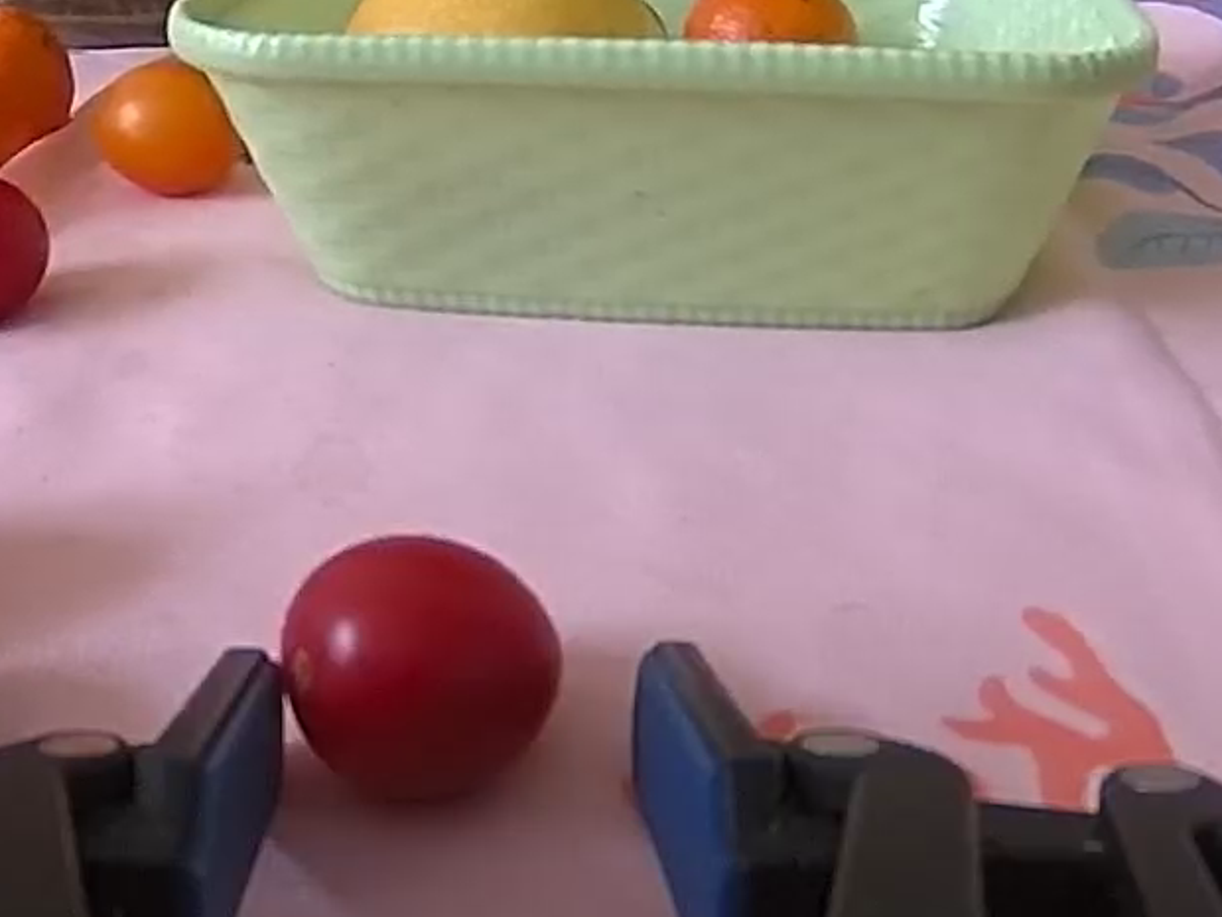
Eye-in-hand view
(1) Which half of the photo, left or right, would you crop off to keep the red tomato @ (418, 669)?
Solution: Right.
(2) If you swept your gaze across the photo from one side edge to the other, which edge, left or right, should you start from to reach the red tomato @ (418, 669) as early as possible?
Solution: Left.
